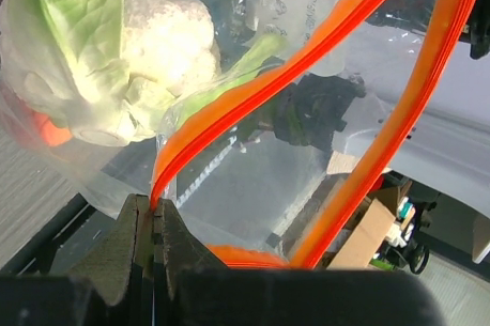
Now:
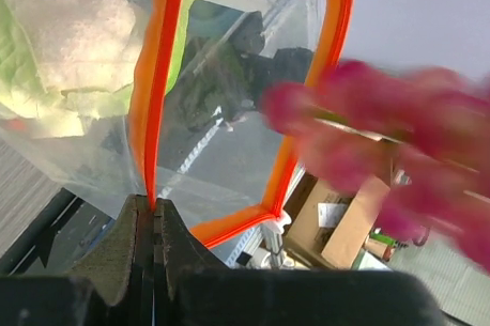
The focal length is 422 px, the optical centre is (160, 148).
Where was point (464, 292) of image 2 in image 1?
[458, 324]
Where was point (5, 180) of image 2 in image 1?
[12, 191]
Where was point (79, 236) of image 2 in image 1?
[82, 251]
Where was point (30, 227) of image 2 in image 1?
[32, 239]
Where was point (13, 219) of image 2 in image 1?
[16, 231]
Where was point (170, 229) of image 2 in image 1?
on the gripper
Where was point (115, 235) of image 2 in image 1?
on the gripper
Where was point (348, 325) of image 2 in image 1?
on the gripper
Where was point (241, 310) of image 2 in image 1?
on the gripper
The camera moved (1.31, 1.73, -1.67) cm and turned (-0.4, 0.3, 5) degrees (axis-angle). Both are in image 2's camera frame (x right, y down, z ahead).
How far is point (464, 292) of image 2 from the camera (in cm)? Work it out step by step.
Match in image 1: (458, 324)
Lens distortion: too large to triangulate
Depth ≈ 361.1 cm
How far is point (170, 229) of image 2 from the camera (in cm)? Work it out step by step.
Match in image 1: it moves with the camera, so can't triangulate
Depth ≈ 10.5 cm
